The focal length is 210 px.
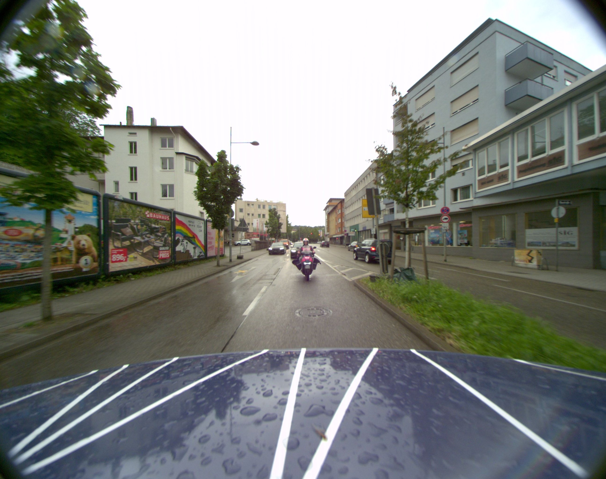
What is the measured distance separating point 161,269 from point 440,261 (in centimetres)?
1893

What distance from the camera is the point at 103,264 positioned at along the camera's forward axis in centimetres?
711

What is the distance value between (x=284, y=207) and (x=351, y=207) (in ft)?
107

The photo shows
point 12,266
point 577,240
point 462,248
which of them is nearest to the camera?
point 12,266

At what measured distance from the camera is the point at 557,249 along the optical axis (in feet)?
41.0

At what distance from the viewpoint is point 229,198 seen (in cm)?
1268

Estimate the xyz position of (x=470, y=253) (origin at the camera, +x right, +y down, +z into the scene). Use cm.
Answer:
(1458, 105, 1865)

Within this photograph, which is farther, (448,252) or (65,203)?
(448,252)

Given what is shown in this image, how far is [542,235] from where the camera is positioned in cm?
1307

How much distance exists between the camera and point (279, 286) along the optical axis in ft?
26.4

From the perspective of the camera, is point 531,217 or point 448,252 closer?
point 531,217

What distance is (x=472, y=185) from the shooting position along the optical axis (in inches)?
731

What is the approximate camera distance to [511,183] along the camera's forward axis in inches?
546

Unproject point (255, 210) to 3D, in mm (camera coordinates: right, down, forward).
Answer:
(-17118, -11018, 74735)

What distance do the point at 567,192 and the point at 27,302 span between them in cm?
2330

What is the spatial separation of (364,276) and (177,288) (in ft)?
24.8

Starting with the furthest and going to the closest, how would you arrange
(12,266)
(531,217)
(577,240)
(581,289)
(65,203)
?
(531,217) → (577,240) → (581,289) → (12,266) → (65,203)

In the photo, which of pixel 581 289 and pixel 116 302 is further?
pixel 581 289

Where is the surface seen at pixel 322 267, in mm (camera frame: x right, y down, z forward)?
(1143, 1584, 13224)

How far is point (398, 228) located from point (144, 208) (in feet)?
98.5

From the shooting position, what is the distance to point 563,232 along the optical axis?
40.2 feet

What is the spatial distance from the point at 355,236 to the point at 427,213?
27.2 m

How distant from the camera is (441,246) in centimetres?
2538
